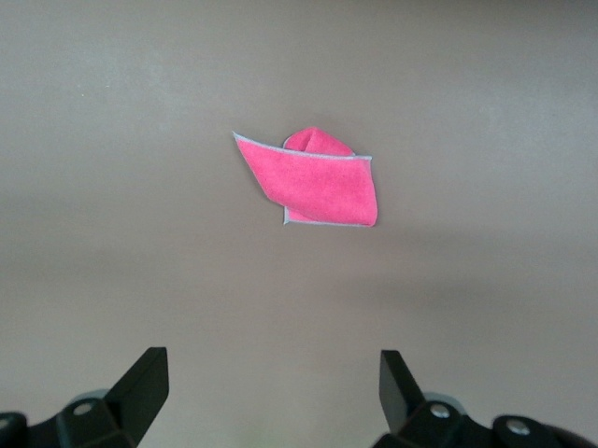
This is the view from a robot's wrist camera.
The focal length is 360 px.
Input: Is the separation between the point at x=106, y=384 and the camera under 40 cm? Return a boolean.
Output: false
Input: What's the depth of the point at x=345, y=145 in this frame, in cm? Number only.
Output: 52.9
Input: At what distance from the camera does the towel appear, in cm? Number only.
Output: 51.3
